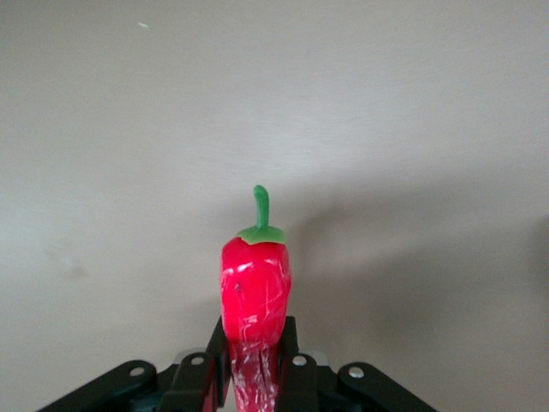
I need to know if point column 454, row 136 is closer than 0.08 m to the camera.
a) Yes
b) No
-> b) No
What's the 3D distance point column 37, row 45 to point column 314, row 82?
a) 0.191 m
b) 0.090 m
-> a) 0.191 m
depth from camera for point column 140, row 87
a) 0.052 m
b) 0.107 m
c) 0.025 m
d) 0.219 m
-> d) 0.219 m
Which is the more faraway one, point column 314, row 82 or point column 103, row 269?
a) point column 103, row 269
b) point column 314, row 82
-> a) point column 103, row 269
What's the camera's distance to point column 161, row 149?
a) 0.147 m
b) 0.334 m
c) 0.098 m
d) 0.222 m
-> d) 0.222 m
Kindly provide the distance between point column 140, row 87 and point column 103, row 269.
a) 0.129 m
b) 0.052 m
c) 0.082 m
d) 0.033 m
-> a) 0.129 m
